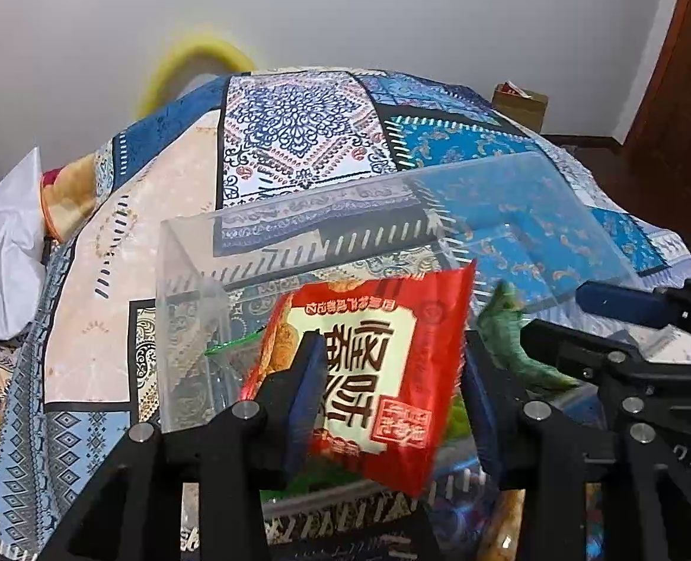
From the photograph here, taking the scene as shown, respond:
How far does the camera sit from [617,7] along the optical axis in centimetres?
94.5

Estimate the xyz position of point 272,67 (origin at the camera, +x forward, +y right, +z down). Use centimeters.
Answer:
(103.1, -26.1, -68.6)

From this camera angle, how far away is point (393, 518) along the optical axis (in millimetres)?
165

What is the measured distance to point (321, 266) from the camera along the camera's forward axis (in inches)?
10.32

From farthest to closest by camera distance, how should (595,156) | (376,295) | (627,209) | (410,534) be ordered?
(595,156) > (627,209) > (410,534) > (376,295)

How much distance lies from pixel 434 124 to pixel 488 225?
0.549 feet

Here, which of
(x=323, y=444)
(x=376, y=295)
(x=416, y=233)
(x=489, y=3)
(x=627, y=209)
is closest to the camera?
(x=323, y=444)

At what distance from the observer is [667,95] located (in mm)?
1122

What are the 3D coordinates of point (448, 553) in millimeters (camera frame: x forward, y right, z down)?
(148, 48, 147)

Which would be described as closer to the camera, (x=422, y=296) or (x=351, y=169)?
(x=422, y=296)

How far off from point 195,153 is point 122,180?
0.185 metres

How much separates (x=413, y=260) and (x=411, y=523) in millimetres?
177

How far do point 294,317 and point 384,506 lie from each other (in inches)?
4.64

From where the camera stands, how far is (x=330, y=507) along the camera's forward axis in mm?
172

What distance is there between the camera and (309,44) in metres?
0.998

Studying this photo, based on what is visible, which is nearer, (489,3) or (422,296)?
(422,296)

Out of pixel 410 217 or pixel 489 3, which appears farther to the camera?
pixel 489 3

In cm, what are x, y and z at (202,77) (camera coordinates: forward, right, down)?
(99.0, -48.8, -63.9)

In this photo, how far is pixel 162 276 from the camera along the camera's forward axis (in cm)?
17.3

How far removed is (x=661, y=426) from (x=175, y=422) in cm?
16.9

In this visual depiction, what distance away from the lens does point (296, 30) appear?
3.114ft

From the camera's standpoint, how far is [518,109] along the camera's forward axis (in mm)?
1023

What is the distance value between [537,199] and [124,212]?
357 mm
